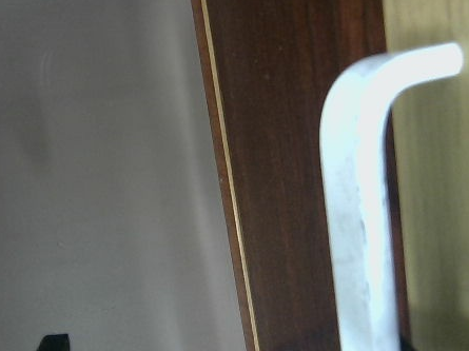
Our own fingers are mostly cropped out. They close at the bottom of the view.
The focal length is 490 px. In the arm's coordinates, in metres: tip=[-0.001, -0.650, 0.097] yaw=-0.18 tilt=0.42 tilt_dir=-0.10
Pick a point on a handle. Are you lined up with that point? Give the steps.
Handle: pixel (360, 229)
Going straight down, the gripper lands at: (124, 267)
Error right in the image ≈ 0.012 m
Error up in the image ≈ 0.046 m
Image right, in the arm's axes = (cos(yaw), sin(yaw)) = (cos(-0.18), sin(-0.18)) = (0.984, -0.179)
Image up, in the arm's axes = (-sin(yaw), cos(yaw)) = (0.179, 0.984)
Move = error right × image right + error up × image up = 0.012 × (0.984, -0.179) + 0.046 × (0.179, 0.984) = (0.020, 0.043) m
Target = tip + move = (-0.001, -0.650) + (0.020, 0.043) = (0.019, -0.607) m
Distance to move = √(0.020² + 0.043²) = 0.047 m
Lined up (within 0.02 m)? 0.047 ≥ 0.02, so no
